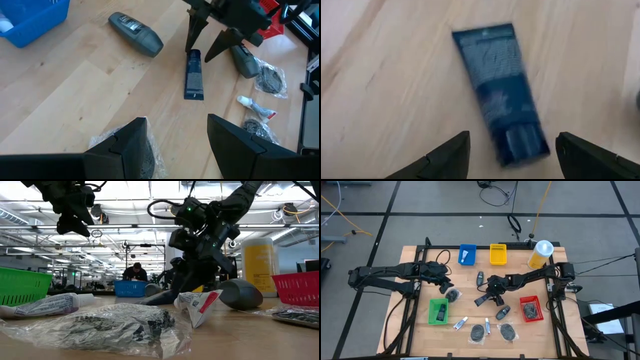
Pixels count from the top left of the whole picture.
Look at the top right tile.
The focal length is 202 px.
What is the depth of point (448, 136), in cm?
12.2
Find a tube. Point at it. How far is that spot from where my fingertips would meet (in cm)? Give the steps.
Where the fingertips would meet: at (512, 138), depth ~ 10.9 cm
Tube: at (499, 93), depth ~ 11.1 cm
Ahead = object depth - fingertip depth = 11.1 - 10.9 = 0.2 cm
Right of the fingertips ~ -0.7 cm
Down from the fingertips ~ -2.4 cm
Total distance = sqrt(ahead**2 + right**2 + down**2) = sqrt(0.2**2 + (-0.7)**2 + (-2.4)**2) = 2.5 cm
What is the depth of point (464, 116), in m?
0.127
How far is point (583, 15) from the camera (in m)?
0.156
